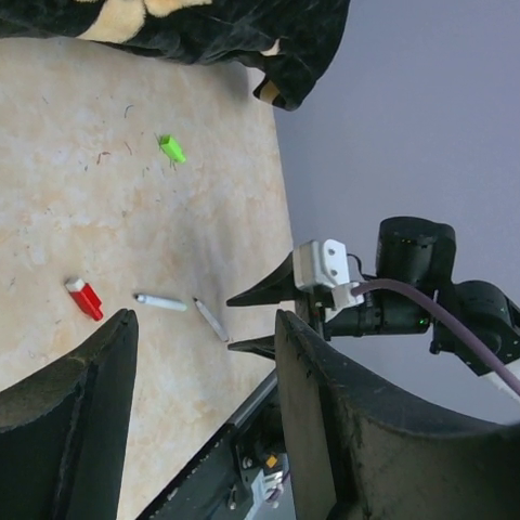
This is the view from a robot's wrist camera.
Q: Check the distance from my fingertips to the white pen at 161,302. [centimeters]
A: ~31.5 cm
